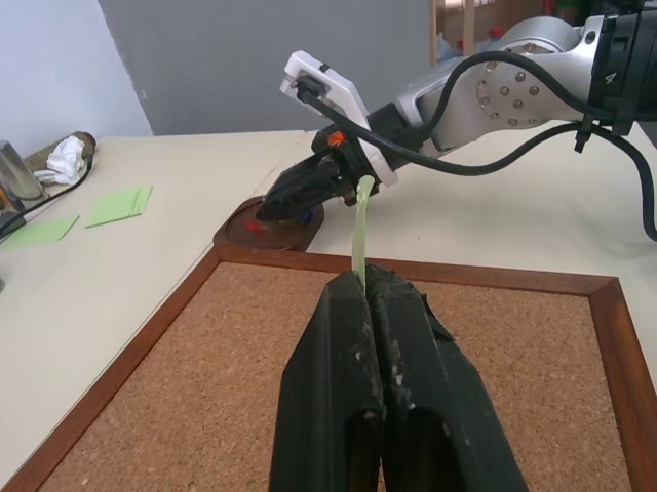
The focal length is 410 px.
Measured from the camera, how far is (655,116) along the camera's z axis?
220mm

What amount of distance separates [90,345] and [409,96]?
11.33 inches

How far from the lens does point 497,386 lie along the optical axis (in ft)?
0.667

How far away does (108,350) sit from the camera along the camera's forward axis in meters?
0.287

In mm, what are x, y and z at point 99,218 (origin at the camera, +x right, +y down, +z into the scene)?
(-267, -36, 469)

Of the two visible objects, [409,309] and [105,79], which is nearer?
[409,309]

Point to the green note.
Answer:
(360, 231)

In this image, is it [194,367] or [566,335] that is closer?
[566,335]

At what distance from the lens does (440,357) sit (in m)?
0.065

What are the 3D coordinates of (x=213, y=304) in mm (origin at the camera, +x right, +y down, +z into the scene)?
(-82, 40, 290)

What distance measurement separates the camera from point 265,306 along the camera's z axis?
0.280 meters

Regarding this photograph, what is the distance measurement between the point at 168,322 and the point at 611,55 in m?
0.312

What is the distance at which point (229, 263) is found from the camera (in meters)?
0.328

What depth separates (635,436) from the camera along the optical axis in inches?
6.79

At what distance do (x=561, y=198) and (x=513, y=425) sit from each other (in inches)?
8.85

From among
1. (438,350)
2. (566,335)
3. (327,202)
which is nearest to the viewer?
(438,350)

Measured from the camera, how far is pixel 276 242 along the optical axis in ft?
1.127

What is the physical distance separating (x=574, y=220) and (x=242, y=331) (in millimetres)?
262
